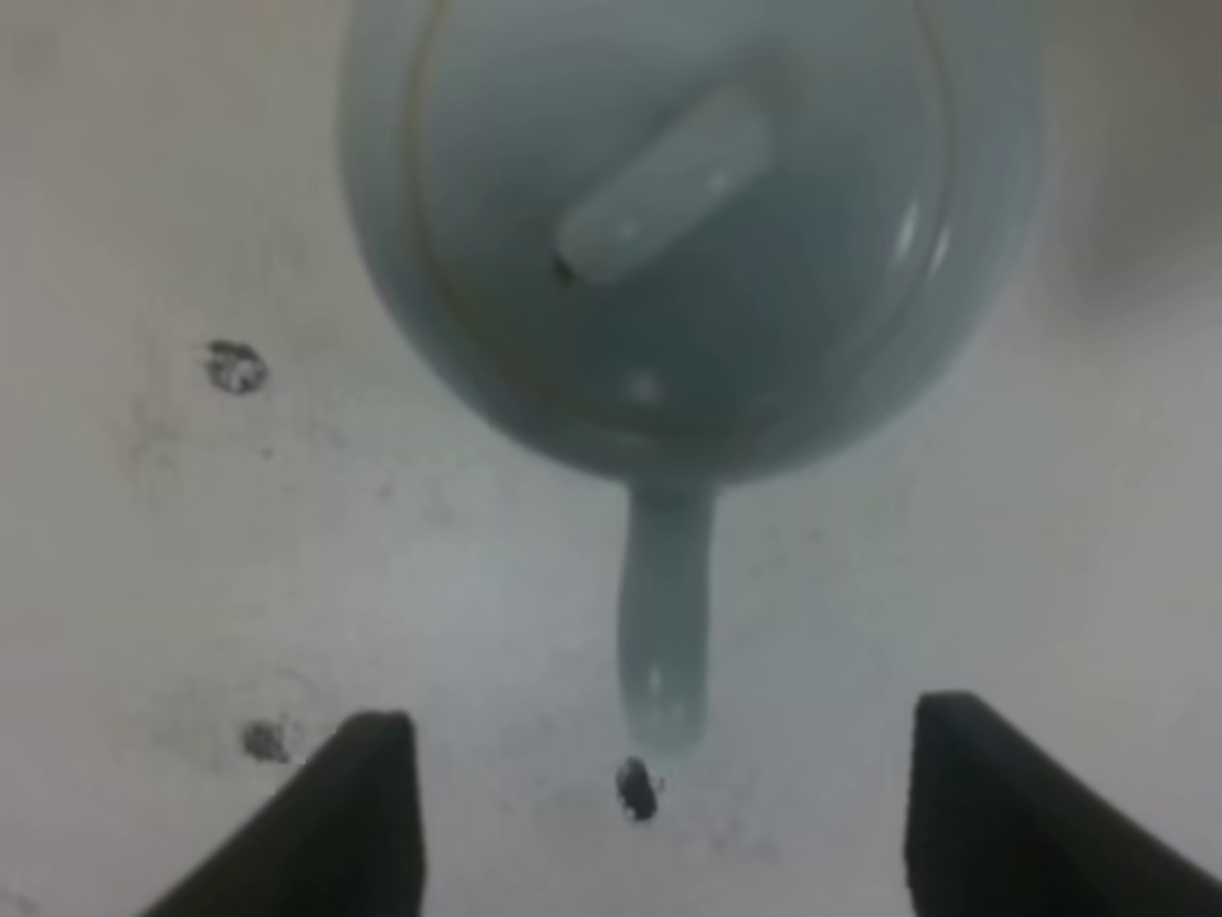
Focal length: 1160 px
Edge to edge, how wide is the handle at column 663, row 597 in mm?
Roughly 15 millimetres
distance from camera to the handle at column 663, row 597 in mm?
Roughly 198 millimetres
